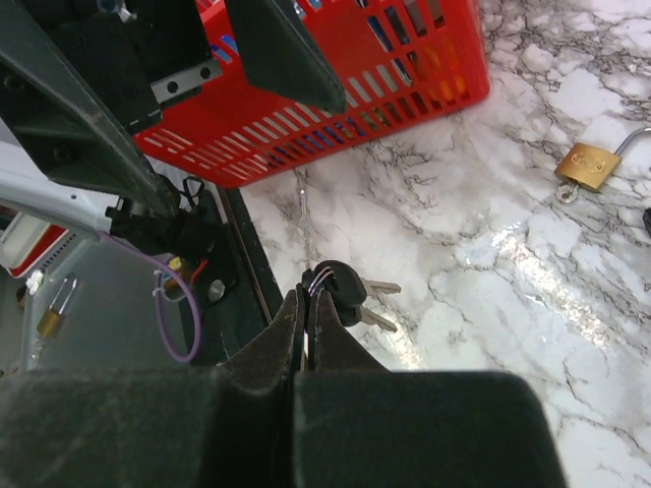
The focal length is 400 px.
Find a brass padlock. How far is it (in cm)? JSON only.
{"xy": [586, 167], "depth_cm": 31.9}
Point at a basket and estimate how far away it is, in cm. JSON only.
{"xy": [408, 60], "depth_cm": 34.8}
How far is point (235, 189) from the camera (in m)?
0.599
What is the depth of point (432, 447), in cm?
3.0
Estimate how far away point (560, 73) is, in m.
0.373
